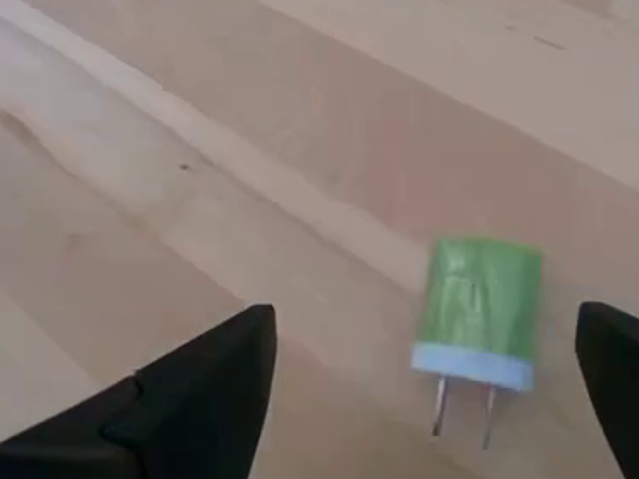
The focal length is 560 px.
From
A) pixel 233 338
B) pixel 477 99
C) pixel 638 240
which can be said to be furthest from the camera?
pixel 477 99

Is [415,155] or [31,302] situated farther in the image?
[31,302]

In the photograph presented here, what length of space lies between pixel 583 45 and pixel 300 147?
99 millimetres

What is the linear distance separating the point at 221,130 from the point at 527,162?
4.26 inches

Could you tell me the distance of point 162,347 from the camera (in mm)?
191

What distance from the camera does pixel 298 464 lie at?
0.543 ft

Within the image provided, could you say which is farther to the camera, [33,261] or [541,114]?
[33,261]

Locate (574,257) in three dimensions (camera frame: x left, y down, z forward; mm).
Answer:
(-74, 5, 155)

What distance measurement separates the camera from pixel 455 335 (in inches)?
5.20

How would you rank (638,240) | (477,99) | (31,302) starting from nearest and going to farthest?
(638,240)
(477,99)
(31,302)

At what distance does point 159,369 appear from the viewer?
0.08 m

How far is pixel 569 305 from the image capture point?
15.2 cm

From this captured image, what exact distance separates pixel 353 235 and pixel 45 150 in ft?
0.43

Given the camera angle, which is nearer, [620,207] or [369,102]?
[620,207]

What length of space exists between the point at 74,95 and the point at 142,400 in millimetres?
196

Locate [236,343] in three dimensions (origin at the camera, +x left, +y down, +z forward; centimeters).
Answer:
(1.2, 1.6, 8.7)

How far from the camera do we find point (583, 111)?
6.51 inches

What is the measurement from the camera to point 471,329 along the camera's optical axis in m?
0.13

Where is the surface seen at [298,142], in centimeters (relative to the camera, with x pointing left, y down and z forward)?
(0.7, -3.4, 19.5)

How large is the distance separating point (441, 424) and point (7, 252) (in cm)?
17.1

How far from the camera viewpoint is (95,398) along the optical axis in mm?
72

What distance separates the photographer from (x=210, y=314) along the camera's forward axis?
18.8 cm

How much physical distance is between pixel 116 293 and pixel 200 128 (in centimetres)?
6.6
